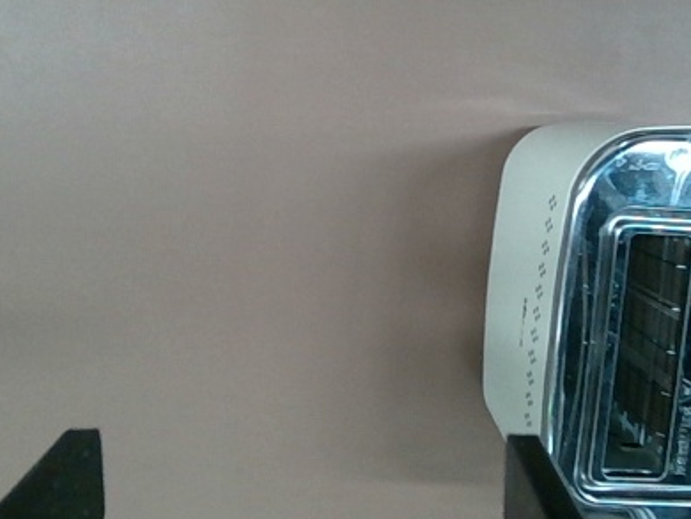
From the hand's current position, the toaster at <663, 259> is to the right.
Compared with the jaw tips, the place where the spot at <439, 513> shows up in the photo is lower.
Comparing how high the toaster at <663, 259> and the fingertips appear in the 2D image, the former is higher.
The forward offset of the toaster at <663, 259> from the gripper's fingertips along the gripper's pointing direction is 22cm.
